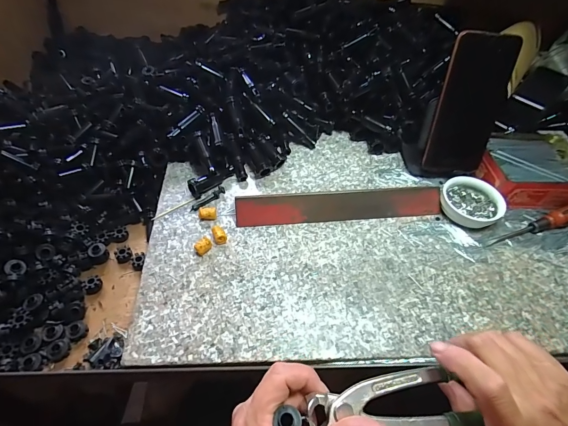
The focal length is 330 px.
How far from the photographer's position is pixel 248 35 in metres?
0.544

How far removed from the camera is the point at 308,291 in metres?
0.353

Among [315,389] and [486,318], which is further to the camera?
[486,318]

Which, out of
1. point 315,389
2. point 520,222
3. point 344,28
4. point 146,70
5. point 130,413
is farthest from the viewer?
point 130,413

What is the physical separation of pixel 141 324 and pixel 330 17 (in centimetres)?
52.7

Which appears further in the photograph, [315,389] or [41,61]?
[41,61]

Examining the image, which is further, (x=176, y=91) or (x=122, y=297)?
(x=176, y=91)

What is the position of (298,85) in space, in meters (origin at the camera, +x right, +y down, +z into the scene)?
(0.020, -0.192, 0.494)

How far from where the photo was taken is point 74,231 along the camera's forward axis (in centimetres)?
38.3

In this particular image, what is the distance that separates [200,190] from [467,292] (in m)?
0.332

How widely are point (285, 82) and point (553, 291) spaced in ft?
1.403

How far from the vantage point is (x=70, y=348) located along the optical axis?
32.0 centimetres

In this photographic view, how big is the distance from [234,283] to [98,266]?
0.171 m

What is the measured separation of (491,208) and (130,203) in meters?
0.463

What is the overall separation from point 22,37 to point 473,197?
75.7 cm

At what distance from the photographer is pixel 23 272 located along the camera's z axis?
0.339m

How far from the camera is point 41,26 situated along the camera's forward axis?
600 millimetres

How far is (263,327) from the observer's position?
32.5cm

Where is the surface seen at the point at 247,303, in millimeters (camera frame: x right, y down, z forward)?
(-38, 94, 339)

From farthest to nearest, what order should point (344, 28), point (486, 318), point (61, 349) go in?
point (344, 28), point (486, 318), point (61, 349)

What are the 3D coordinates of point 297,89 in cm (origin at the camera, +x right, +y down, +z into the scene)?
(1.9, -18.6, 49.5)

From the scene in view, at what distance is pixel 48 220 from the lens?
1.231 ft

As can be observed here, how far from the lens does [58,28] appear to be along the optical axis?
61.2 centimetres
